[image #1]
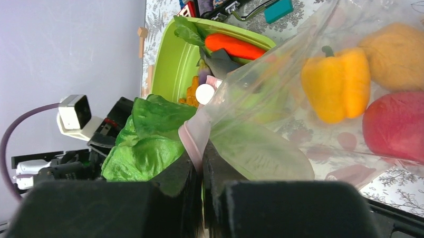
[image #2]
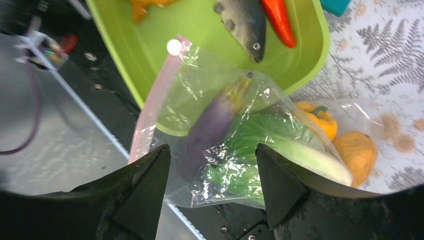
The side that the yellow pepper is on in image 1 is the right.
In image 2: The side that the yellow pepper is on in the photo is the right.
